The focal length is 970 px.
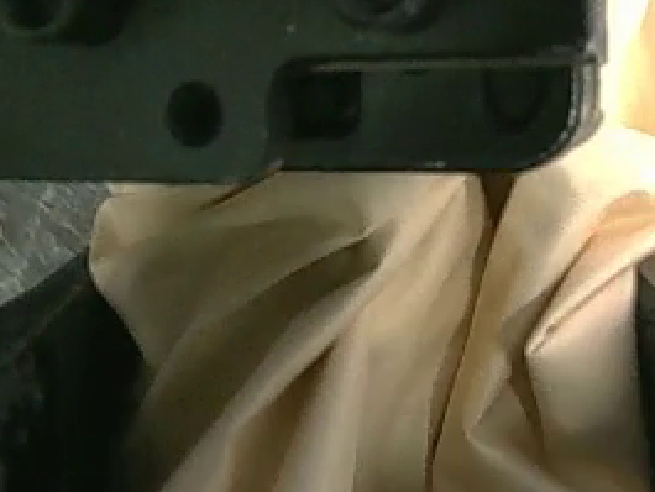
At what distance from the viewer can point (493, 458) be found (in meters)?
0.109

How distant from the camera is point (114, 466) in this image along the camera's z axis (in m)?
0.123

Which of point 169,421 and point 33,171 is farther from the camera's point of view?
point 169,421

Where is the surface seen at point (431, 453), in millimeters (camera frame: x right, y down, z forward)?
(12, 23, 114)

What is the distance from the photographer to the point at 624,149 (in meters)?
0.116

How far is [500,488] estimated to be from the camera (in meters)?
0.109

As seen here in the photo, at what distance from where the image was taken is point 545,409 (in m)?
0.109

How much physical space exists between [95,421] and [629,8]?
0.309 feet

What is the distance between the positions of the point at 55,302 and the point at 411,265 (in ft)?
0.129

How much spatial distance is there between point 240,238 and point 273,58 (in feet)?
0.184

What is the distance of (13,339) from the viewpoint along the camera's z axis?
0.325 ft

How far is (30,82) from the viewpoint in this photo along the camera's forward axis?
6.0 cm

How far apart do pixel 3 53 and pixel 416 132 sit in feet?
0.086

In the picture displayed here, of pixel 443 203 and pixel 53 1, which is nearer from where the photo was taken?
pixel 53 1

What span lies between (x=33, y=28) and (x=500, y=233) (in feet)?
0.229

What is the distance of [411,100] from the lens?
6.2 cm

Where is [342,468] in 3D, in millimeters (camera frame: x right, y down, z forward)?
(2, 23, 106)

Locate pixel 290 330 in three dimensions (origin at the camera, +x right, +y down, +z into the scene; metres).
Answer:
(-0.004, 0.009, 0.106)

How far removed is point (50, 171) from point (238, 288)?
0.162 ft

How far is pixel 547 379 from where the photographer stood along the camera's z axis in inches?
4.25
